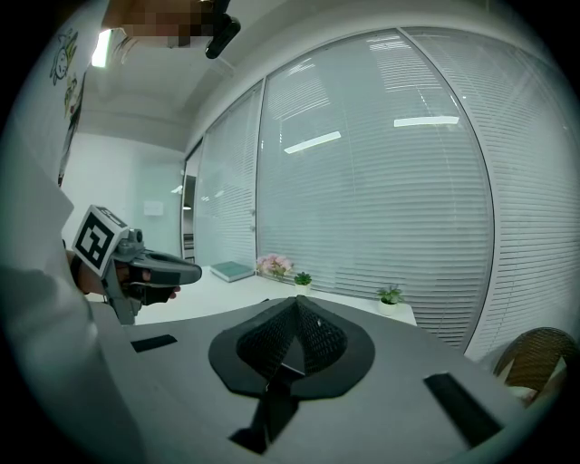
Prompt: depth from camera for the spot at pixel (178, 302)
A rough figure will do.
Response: 0.40 m

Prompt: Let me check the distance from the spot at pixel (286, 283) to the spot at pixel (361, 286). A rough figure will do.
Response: 0.34 m

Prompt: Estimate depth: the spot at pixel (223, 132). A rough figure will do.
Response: 1.14 m

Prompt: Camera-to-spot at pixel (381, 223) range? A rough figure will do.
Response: 0.43 m

